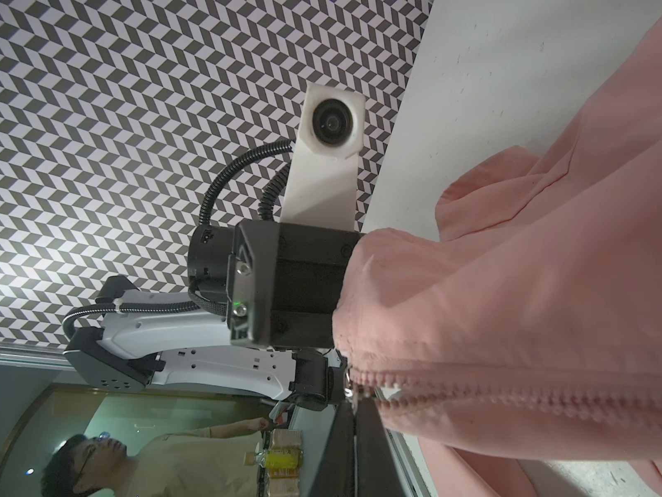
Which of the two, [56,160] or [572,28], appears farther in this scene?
[56,160]

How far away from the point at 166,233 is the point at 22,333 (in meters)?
0.387

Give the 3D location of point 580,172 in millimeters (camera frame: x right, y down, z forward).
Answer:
(206, -59, 224)

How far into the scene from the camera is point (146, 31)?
541mm

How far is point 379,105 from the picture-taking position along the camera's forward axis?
0.685 meters

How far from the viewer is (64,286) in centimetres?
64.1

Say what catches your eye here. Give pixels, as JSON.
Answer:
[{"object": "zipper teeth", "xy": [524, 396]}, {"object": "person", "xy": [94, 465]}]

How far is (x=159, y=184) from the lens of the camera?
0.624 metres

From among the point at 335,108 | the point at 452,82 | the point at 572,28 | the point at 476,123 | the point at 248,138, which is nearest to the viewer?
the point at 335,108

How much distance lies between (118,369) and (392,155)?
2.042ft

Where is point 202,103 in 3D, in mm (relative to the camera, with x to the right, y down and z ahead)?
(-266, -281, 596)

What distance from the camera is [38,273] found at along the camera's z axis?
2.054 feet

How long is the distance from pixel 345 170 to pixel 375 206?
20.76 inches

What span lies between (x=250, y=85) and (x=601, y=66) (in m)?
0.571

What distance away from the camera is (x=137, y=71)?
557 millimetres

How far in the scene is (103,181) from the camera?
0.599 metres

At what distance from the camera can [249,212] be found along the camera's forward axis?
687mm

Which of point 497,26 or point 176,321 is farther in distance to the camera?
point 497,26
